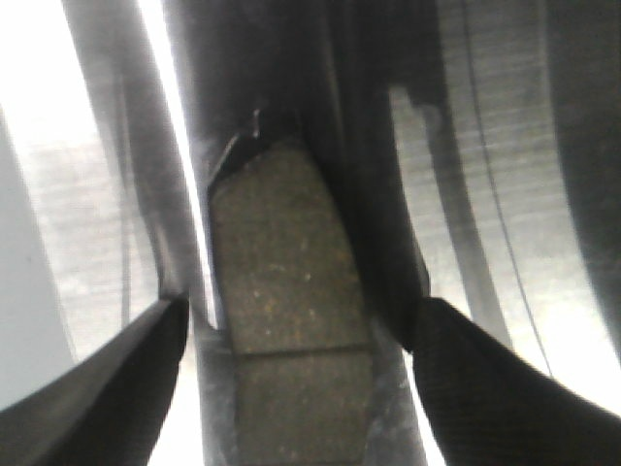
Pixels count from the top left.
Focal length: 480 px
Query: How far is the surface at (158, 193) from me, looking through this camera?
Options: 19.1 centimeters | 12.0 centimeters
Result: 12.0 centimeters
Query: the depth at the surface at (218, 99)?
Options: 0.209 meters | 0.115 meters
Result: 0.115 meters
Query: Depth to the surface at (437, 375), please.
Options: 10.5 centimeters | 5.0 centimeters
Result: 10.5 centimeters
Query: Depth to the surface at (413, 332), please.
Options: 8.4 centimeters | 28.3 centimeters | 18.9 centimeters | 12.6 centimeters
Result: 12.6 centimeters
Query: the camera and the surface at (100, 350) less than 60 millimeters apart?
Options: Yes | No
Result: No
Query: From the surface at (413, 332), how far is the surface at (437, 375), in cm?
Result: 2.1 centimeters
